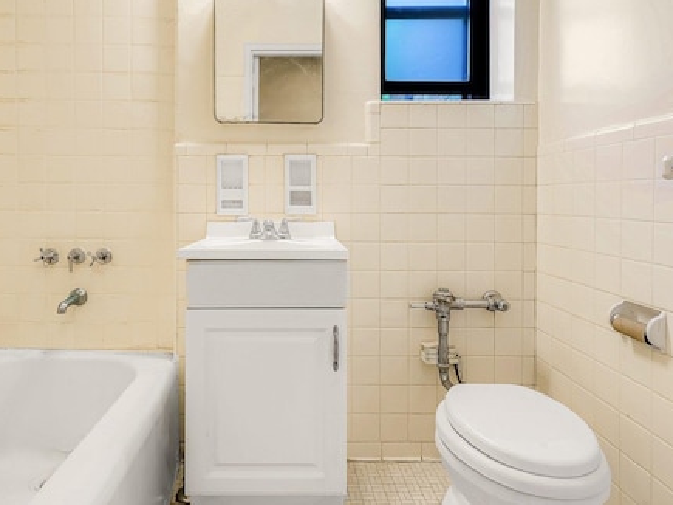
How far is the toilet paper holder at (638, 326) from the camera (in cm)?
117.4
